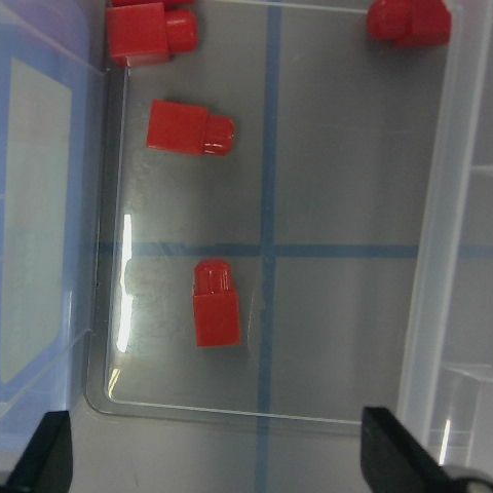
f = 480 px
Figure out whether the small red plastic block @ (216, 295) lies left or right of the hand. right
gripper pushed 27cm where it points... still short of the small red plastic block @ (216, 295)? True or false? False.
